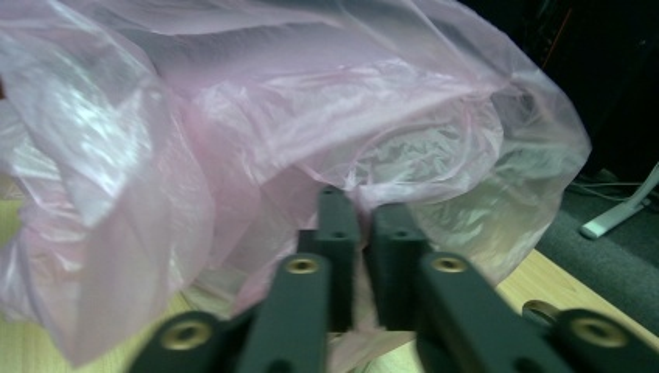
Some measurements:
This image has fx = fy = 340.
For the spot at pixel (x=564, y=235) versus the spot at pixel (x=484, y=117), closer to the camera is the spot at pixel (x=484, y=117).
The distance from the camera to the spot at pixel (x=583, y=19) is 142 centimeters.
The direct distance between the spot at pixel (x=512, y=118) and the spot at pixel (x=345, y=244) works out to 12 centimeters.
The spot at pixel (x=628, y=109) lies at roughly 134 centimeters from the camera.
